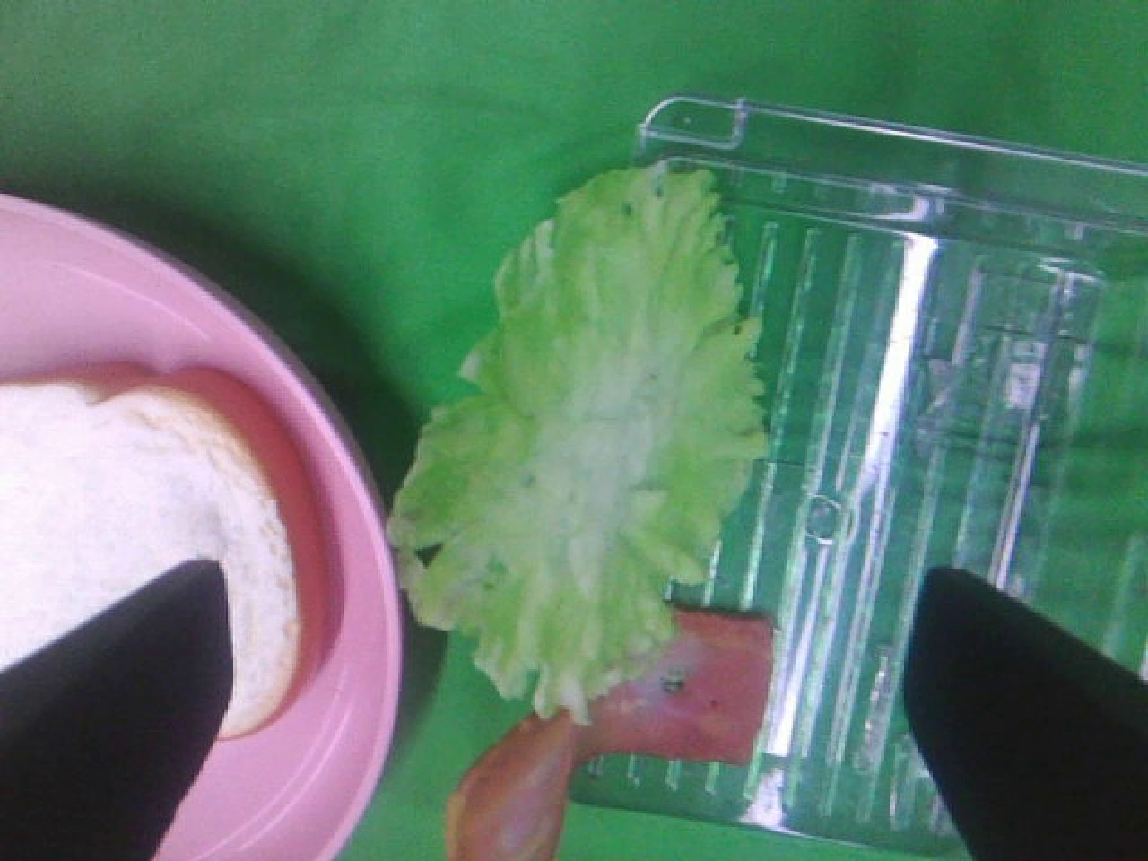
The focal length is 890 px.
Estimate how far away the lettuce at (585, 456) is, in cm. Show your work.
True size ~ 11.3 cm
Opposite edges: (484, 670), (713, 191)
Apparent size = sqrt((713 - 484)**2 + (670 - 191)**2) = 531 px
Distance = focal length * true size / apparent size = 890 * 11.3 / 531 = 18.9 cm
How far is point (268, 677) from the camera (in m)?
0.23
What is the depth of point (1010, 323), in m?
0.23
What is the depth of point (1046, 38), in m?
0.22
